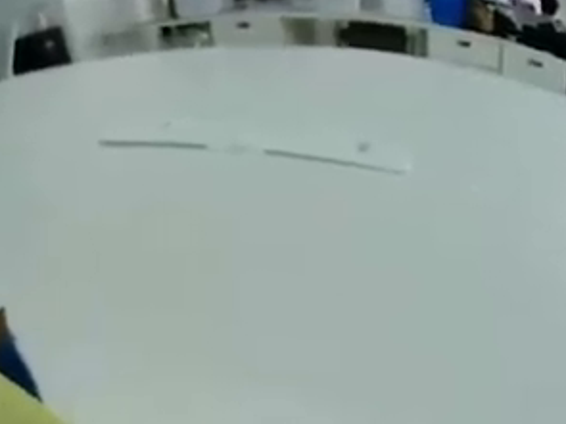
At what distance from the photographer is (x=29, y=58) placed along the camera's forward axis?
7.153 ft

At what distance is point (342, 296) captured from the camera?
191 millimetres

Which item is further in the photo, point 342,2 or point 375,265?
point 342,2

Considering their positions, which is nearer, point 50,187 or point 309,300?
point 309,300

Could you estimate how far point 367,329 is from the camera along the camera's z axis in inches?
6.82

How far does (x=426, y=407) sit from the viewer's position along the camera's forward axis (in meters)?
0.14

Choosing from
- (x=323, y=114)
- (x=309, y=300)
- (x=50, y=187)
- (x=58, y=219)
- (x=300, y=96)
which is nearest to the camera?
(x=309, y=300)

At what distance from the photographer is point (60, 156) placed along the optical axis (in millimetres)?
371

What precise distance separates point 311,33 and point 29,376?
2862mm

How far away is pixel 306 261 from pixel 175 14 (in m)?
2.52

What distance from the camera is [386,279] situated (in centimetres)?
20.3

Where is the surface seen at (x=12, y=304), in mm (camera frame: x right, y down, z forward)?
(-145, 46, 182)

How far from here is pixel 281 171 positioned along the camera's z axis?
1.008ft

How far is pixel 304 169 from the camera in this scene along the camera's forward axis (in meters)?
0.31

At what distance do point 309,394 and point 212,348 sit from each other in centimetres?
4.7

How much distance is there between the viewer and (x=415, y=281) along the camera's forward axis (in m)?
0.20

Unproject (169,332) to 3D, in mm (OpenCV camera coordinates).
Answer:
(-49, 53, 169)

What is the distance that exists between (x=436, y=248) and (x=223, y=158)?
0.18 metres

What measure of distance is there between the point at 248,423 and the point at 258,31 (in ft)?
7.53

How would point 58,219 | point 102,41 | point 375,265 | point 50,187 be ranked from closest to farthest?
1. point 375,265
2. point 58,219
3. point 50,187
4. point 102,41

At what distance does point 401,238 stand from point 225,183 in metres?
0.13

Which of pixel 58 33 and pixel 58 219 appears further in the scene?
pixel 58 33

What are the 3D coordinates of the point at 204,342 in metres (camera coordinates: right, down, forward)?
(-0.033, 0.055, 0.164)
